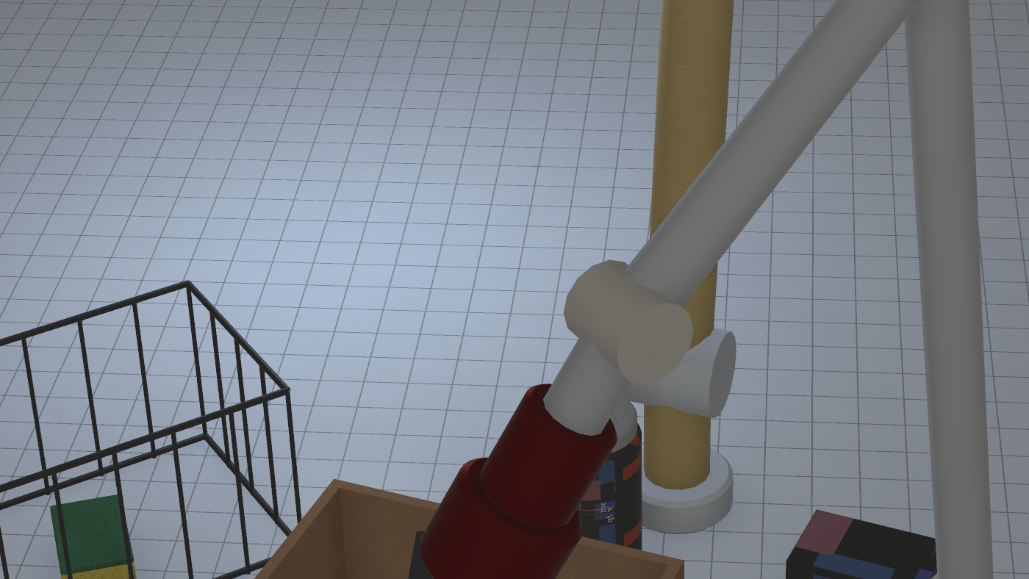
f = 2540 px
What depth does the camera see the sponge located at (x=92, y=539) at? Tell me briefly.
Looks like 2.13 m.

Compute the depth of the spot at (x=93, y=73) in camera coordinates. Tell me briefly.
About 2.94 m from the camera.

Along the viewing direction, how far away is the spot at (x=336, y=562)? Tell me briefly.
Around 2.07 m.

